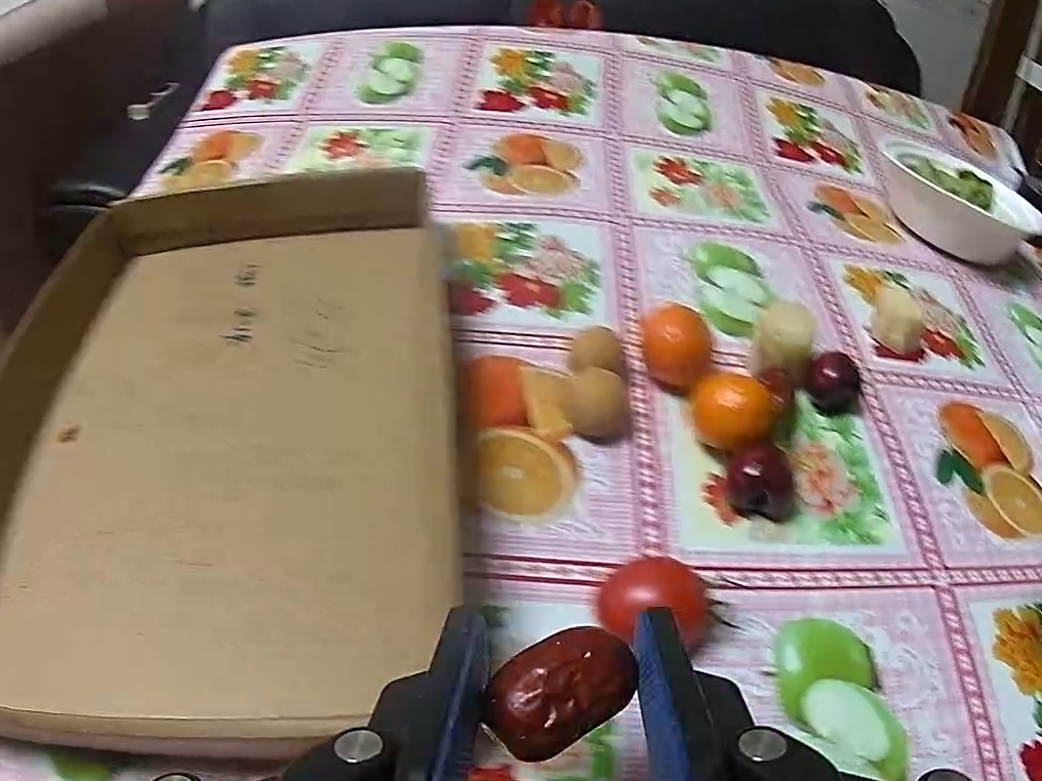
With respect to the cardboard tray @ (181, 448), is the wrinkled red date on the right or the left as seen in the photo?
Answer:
right
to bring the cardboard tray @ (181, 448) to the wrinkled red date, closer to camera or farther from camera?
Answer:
closer
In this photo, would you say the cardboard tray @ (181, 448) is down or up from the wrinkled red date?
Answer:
up
